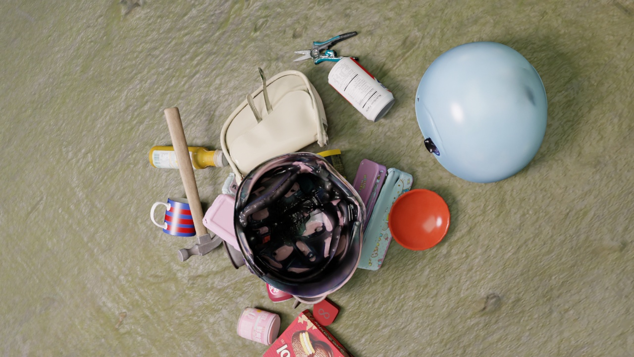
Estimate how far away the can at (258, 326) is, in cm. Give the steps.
Opposite edges: (238, 319), (279, 331)
Real size ≈ 9.2 cm
Apparent size = sqrt((279 - 238)^2 + (331 - 319)^2) = 43 px
Focal length ≈ 450 px
Depth = focal length * real size / apparent size = 450 * 9.2 / 43 = 96.3 cm
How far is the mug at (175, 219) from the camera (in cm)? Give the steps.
Opposite edges: (150, 218), (192, 218)
Real size ≈ 9.6 cm
Apparent size = 192 - 150 = 42 px
Depth = focal length * real size / apparent size = 450 * 9.6 / 42 = 102.9 cm
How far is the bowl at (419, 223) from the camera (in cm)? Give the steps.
Opposite edges: (388, 218), (450, 218)
Real size ≈ 12.3 cm
Apparent size = 450 - 388 = 62 px
Depth = focal length * real size / apparent size = 450 * 12.3 / 62 = 89.3 cm
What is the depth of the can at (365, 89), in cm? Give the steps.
Opposite edges: (334, 64), (387, 112)
Real size ≈ 14.4 cm
Apparent size = sqrt((387 - 334)^2 + (112 - 64)^2) = 72 px
Depth = focal length * real size / apparent size = 450 * 14.4 / 72 = 90.0 cm
